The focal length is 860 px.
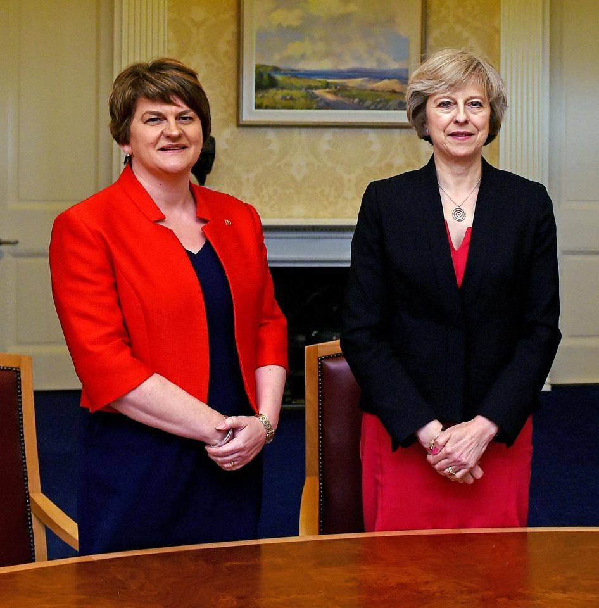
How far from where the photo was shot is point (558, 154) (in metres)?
6.29

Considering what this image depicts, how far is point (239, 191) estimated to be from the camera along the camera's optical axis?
5926 mm

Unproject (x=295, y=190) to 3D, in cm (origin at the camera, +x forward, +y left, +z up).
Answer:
(595, 3, 79)

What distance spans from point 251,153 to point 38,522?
14.0 ft

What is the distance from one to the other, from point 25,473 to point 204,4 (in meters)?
4.57

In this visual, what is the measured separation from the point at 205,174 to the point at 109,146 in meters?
0.83

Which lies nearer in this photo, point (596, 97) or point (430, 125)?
point (430, 125)

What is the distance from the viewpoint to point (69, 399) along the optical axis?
19.1ft

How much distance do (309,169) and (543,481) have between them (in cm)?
276

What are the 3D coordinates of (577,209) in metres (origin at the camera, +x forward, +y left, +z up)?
(6.31, -2.04, 0.69)

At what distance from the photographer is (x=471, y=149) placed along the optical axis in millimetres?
1845

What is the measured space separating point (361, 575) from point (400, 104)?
500cm

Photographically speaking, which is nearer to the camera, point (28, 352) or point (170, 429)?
point (170, 429)

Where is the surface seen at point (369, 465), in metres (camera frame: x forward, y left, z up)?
(1.96, -0.16, -0.37)

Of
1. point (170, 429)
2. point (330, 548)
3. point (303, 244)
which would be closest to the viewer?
point (330, 548)

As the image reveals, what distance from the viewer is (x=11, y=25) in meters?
5.78

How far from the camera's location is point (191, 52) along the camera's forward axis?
5.85 meters

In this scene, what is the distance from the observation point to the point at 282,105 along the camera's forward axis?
19.2 ft

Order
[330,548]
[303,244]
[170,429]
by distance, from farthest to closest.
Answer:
[303,244]
[170,429]
[330,548]

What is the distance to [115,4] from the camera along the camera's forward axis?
5754mm

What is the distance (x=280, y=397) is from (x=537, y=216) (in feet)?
2.29

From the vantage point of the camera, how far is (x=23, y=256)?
19.3ft

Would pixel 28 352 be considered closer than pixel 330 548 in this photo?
No
